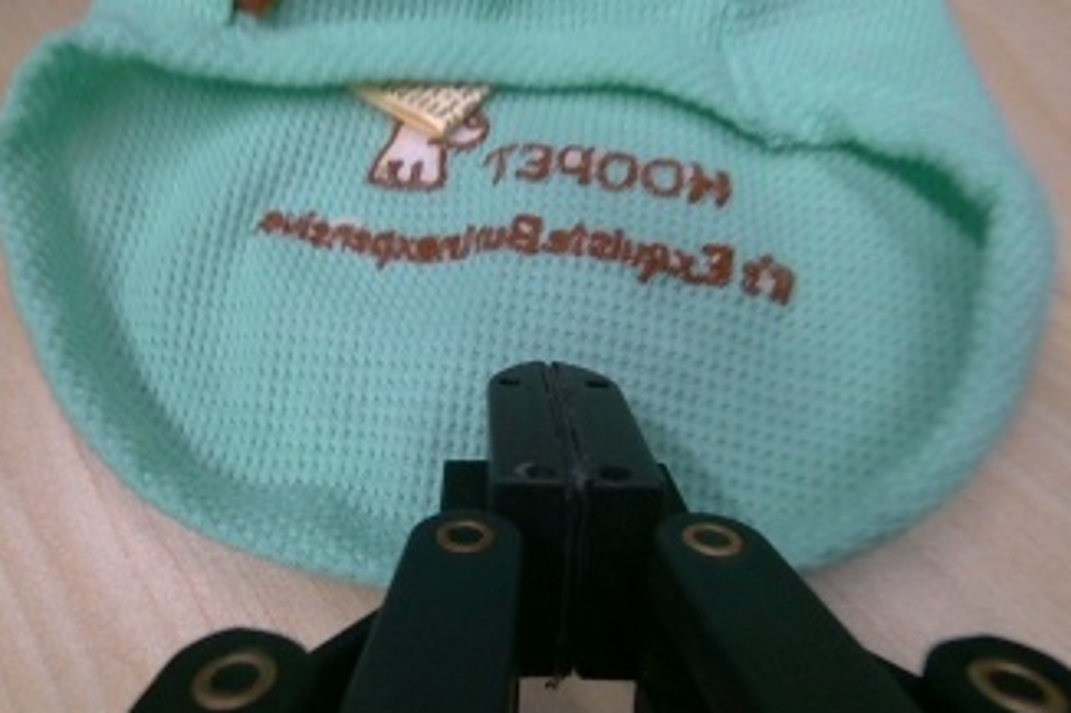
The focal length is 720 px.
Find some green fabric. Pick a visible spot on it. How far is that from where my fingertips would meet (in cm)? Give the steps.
Where the fingertips would meet: at (531, 422), depth ≈ 11.2 cm
Green fabric: at (274, 343), depth ≈ 10.8 cm
Ahead = object depth − fingertip depth = 10.8 − 11.2 = -0.4 cm
Right of the fingertips ≈ -3.9 cm
Down from the fingertips ≈ -1.2 cm
Straight-line distance = √(ahead² + right² + down²) = √((-0.4)² + (-3.9)² + (-1.2)²) = 4.1 cm
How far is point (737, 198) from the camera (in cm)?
11.0
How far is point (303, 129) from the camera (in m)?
0.128
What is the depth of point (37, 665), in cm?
11.4
